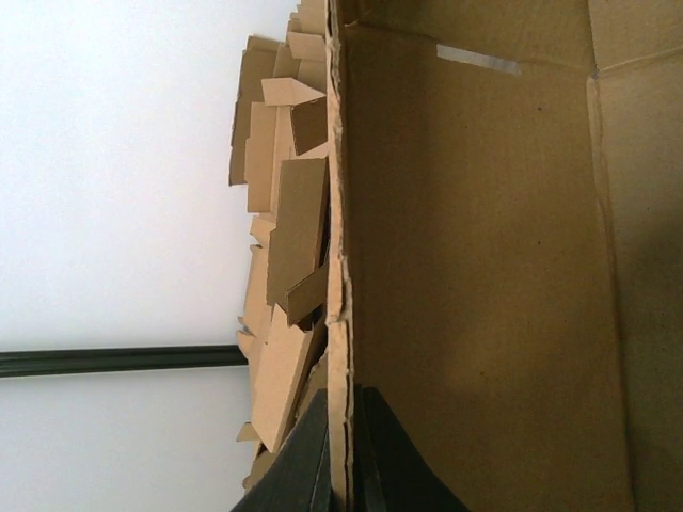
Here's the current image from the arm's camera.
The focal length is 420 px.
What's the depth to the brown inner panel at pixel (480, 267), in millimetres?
129 millimetres.
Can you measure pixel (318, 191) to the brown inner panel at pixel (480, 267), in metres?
Looks like 0.129 metres.
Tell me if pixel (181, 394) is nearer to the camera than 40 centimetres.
no
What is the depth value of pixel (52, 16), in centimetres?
The depth is 41.7 centimetres.
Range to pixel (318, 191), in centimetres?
I'd estimate 23.7 centimetres.
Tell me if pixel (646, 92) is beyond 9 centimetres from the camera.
yes
